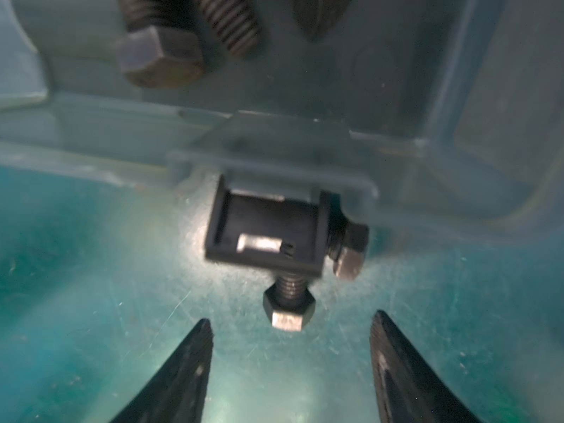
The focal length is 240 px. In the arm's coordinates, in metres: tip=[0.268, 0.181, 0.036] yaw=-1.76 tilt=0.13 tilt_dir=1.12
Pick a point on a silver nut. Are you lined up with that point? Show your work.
Silver nut: at (160, 57)
Going straight down, the gripper lands at: (281, 324)
Error right in the picture ≈ -0.035 m
Error up in the picture ≈ 0.092 m
Picture right, in the arm's axes = (cos(yaw), sin(yaw)) = (cos(-1.76), sin(-1.76)) = (-0.188, -0.982)
Picture up, in the arm's axes = (-sin(yaw), cos(yaw)) = (0.982, -0.188)
Move = error right * picture right + error up * picture up = -0.035 * (-0.188, -0.982) + 0.092 * (0.982, -0.188) = (0.097, 0.017) m
Goal = tip + move = (0.268, 0.181) + (0.097, 0.017) = (0.365, 0.198) m
Length of the move = sqrt(0.097^2 + 0.017^2) = 0.098 m
Lined up (within 0.02 m)? 0.098 >= 0.02, so no
